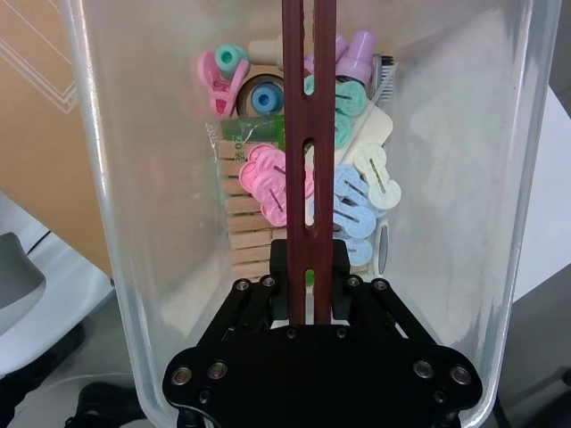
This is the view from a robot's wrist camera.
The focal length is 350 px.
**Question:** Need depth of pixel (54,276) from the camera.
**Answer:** 683 millimetres

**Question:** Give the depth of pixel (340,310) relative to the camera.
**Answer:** 155 millimetres

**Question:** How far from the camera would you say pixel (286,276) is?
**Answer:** 156 millimetres

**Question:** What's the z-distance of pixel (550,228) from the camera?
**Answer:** 412 millimetres

